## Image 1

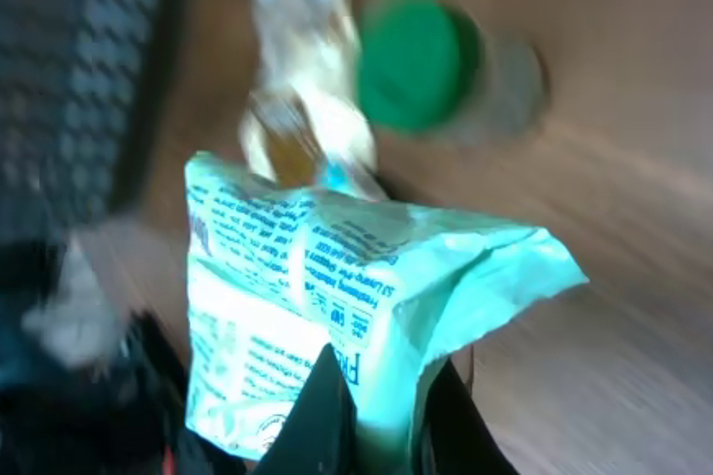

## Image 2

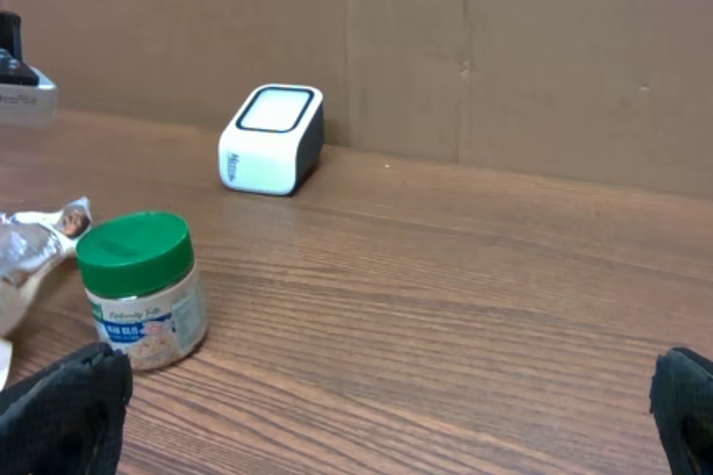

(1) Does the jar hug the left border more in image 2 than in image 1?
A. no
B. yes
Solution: B
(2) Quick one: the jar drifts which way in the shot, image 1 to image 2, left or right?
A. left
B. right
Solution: A
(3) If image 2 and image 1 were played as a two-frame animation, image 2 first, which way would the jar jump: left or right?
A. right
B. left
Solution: A
